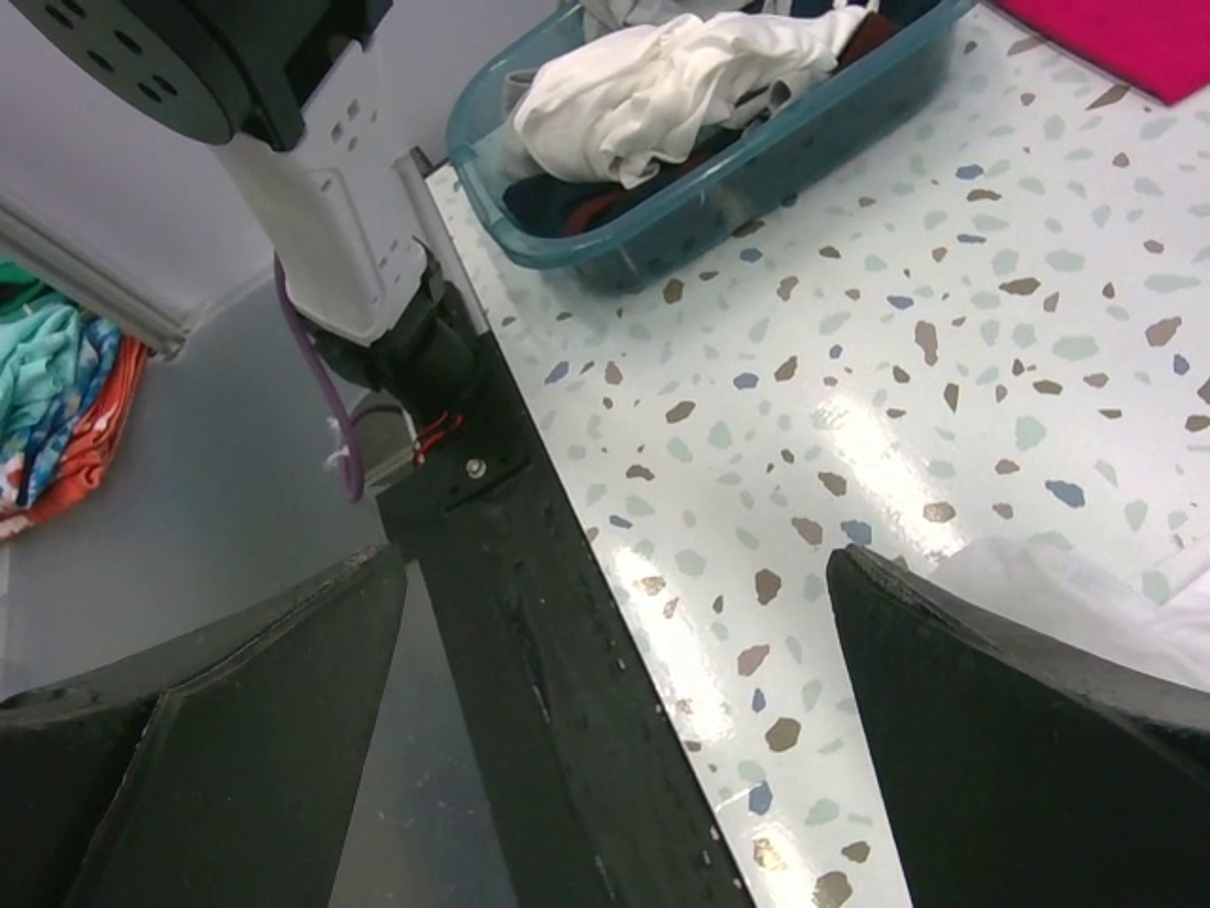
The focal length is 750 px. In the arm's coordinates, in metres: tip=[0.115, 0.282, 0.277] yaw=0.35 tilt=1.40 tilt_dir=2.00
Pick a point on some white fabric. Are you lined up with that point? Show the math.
White fabric: pixel (624, 103)
Where the gripper would land, going straight down: (828, 742)
Gap right in the picture ≈ -0.058 m
Gap up in the picture ≈ 0.358 m
Picture right, in the arm's axes = (cos(yaw), sin(yaw)) = (cos(0.35), sin(0.35)) = (0.939, 0.343)
Picture up, in the arm's axes = (-sin(yaw), cos(yaw)) = (-0.343, 0.939)
Move = gap right × picture right + gap up × picture up = -0.058 × (0.939, 0.343) + 0.358 × (-0.343, 0.939) = (-0.177, 0.316) m
Target = tip + move = (0.115, 0.282) + (-0.177, 0.316) = (-0.062, 0.598) m
Distance to move = √((-0.177)² + 0.316²) = 0.362 m
Lined up (within 0.02 m)? 0.362 ≥ 0.02, so no
